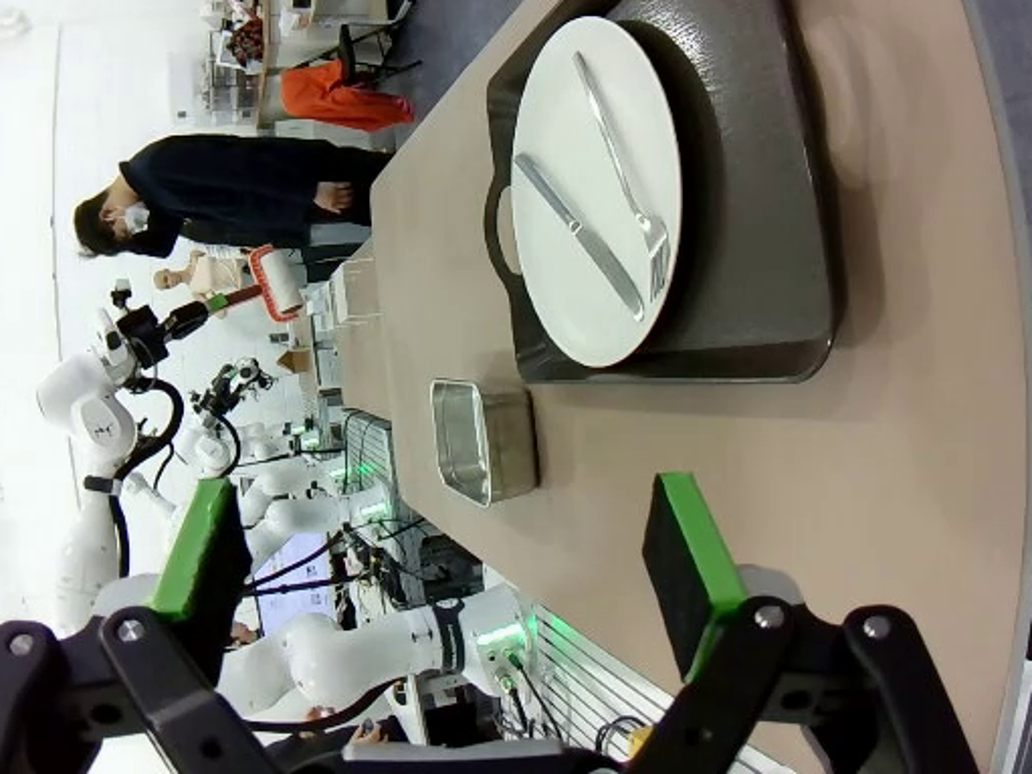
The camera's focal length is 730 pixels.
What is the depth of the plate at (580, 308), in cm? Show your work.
Physical size ≈ 25.6 cm
Opposite edges: (596, 17), (596, 366)
Apparent size = 366 − 17 = 349 px
Depth = focal length × physical size ÷ apparent size = 730 × 25.6 ÷ 349 = 53.5 cm
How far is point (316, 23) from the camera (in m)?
3.887
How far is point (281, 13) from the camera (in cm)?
380.4
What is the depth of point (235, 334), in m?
4.604
